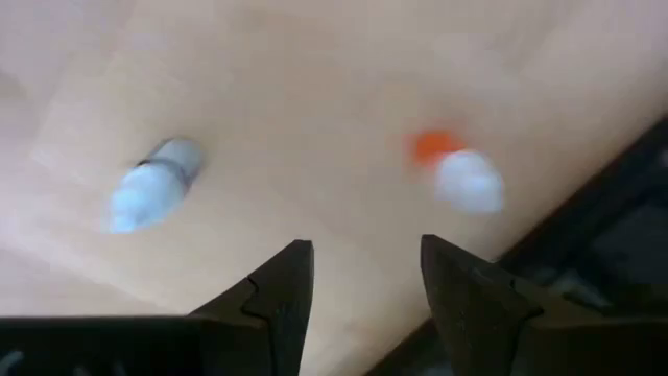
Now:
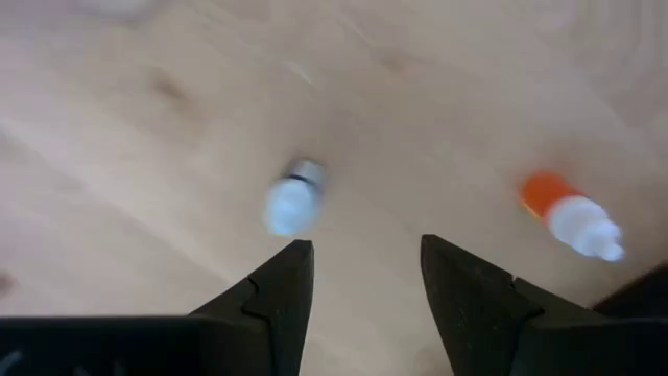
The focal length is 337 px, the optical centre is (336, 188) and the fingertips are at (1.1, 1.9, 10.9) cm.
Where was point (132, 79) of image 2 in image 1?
out of view
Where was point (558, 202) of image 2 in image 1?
[447, 158]
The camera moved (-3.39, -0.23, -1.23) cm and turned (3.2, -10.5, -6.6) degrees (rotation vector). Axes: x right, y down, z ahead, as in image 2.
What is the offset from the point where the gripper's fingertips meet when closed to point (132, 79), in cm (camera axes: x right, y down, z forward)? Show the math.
Match in image 1: out of view, so can't triangulate
Depth ≈ 14.8 cm
Right of the camera = (x - centre x) × depth / focal length = (132 - 336) × 14.8 / 337 = -9.0 cm
Down from the camera = (y - centre y) × depth / focal length = (79 - 188) × 14.8 / 337 = -4.8 cm
Offset = (right, down, depth) - fingertips = (-9.0, -4.8, 14.8) - (1.1, 1.9, 10.9) = (-10.1, -6.7, 3.9) cm
If I closed now, would that point be between the fingertips? no
